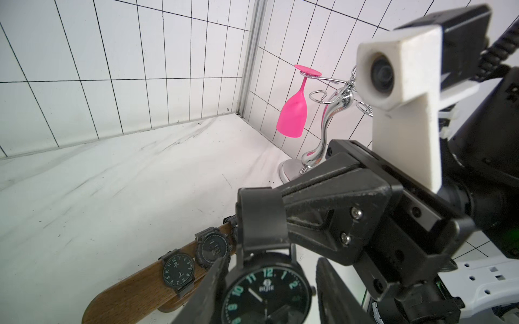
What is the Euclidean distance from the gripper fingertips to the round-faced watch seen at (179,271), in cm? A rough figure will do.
Looks like 21 cm.
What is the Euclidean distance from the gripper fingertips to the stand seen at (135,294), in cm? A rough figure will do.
Looks like 22 cm.
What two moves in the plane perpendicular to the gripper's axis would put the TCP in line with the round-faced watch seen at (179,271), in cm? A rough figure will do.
Move the gripper 12 cm to the left and 14 cm down.
